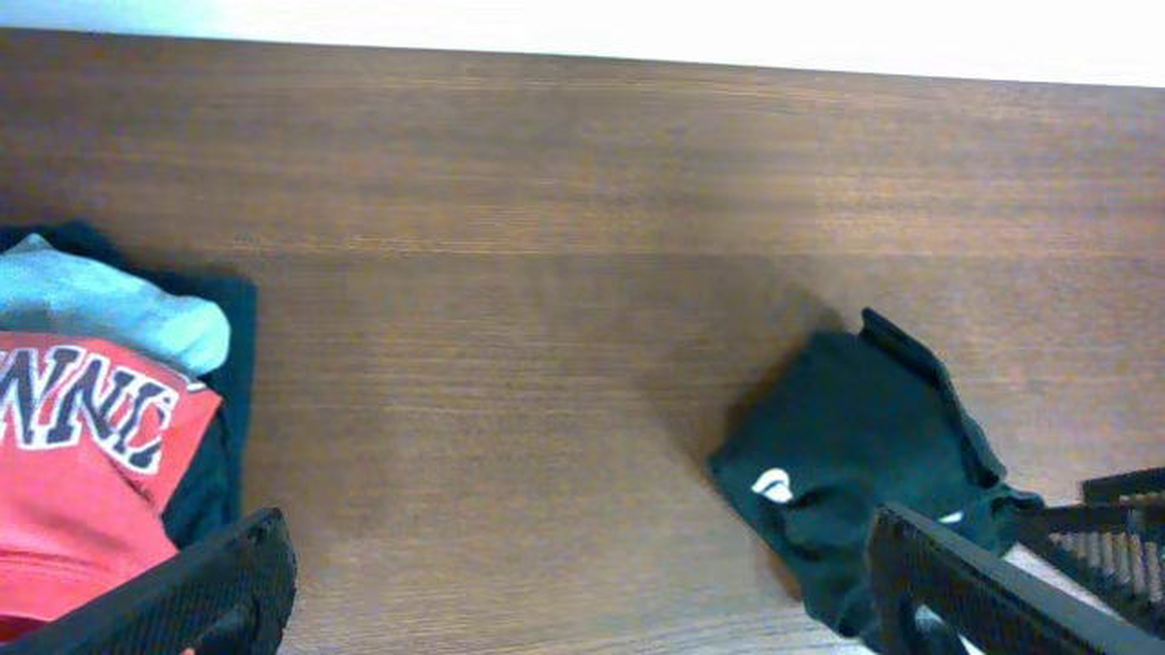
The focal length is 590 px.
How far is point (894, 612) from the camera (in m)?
0.088
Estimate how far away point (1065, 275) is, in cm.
44.3
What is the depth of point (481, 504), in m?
0.356
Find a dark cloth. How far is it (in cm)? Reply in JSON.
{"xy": [860, 426], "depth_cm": 34.3}
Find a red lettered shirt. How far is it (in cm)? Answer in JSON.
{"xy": [106, 415], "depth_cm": 24.4}
